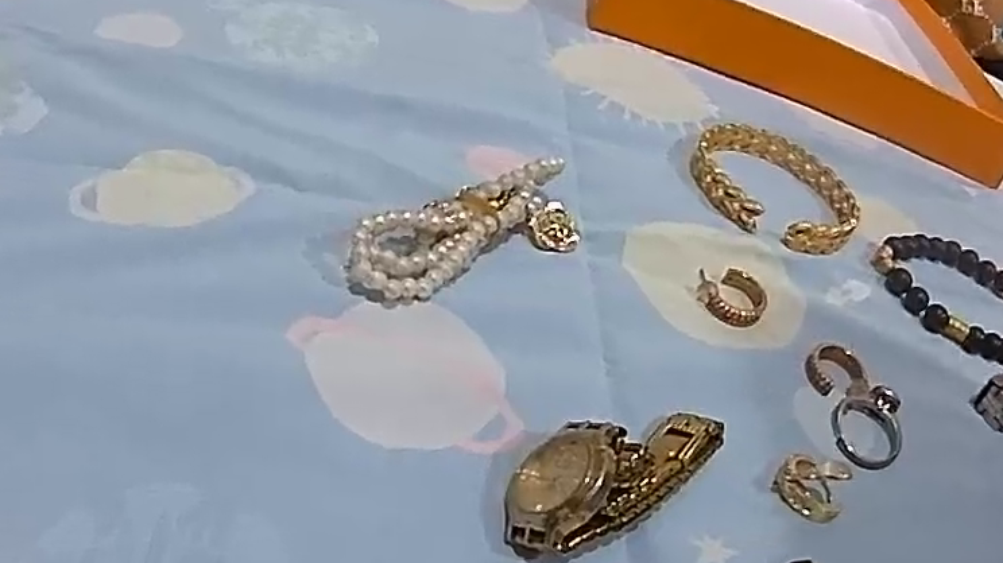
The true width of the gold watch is 2.2 cm.
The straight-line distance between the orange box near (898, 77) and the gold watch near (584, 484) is 25.8 cm.
